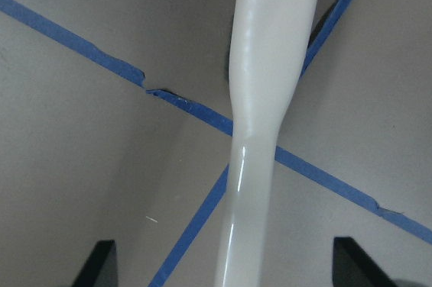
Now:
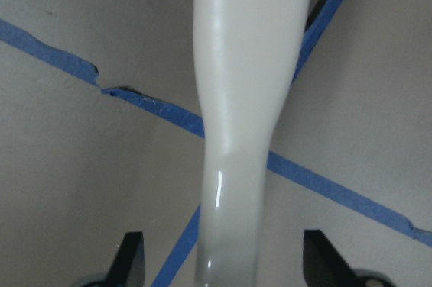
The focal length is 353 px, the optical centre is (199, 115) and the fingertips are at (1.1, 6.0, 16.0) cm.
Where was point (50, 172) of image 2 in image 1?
[99, 154]
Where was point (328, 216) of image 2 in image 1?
[314, 196]
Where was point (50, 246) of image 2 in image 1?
[92, 215]
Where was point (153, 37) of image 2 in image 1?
[189, 52]
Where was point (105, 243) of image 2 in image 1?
[136, 214]
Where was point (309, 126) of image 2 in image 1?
[303, 125]
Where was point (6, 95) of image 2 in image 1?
[70, 92]
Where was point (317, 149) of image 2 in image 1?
[308, 143]
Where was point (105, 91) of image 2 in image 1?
[149, 91]
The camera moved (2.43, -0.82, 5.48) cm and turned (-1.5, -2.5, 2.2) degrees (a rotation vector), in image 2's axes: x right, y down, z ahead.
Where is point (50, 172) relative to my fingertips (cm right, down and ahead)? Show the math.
In image 1: (99, 154)
Lens distortion: small
Corrected for the turn = (99, 154) rotated by (1.5, 2.5, -2.2) degrees = (117, 148)
Disparity in x = 117 − 50 = 67 px
Pixels from centre = 117 − 199 = -82 px
Depth = (focal length × move right − pixels from centre × move ahead) ÷ disparity = (353 × 2.43 − (-82) × 5.48) ÷ 67 = (857.79 − (-449.36)) ÷ 67 = 1307.15 ÷ 67 = 19.5 cm
Right of the camera = (x − centre x) × depth ÷ focal length = (50 − 199) × 19.5 ÷ 353 = -8.2 cm
Down from the camera = (y − centre y) × depth ÷ focal length = (172 − 115) × 19.5 ÷ 353 = 3.1 cm
Offset = (right, down, depth) − fingertips = (-8.2, 3.1, 19.5) − (1.1, 6.0, 16.0) = (-9.3, -2.9, 3.5) cm
Between the fingers? no
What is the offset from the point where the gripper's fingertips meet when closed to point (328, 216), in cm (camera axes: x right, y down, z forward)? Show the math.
In image 1: (314, 196)
Lens distortion: small
Corrected for the turn = (314, 196) rotated by (1.5, 2.5, -2.2) degrees = (333, 183)
Disparity in y = 183 − 216 = -33 px
Pixels from centre = 183 − 115 = 68 px
Depth = (focal length × move down − pixels from centre × move ahead) ÷ disparity = (353 × (-0.82) − 68 × 5.48) ÷ (-33) = (-289.46 − 372.64) ÷ (-33) = -662.1 ÷ (-33) = 20.1 cm
Right of the camera = (x − centre x) × depth ÷ focal length = (328 − 199) × 20.1 ÷ 353 = 7.3 cm
Down from the camera = (y − centre y) × depth ÷ focal length = (216 − 115) × 20.1 ÷ 353 = 5.8 cm
Offset = (right, down, depth) − fingertips = (7.3, 5.8, 20.1) − (1.1, 6.0, 16.0) = (6.2, -0.2, 4.1) cm
Between the fingers? no
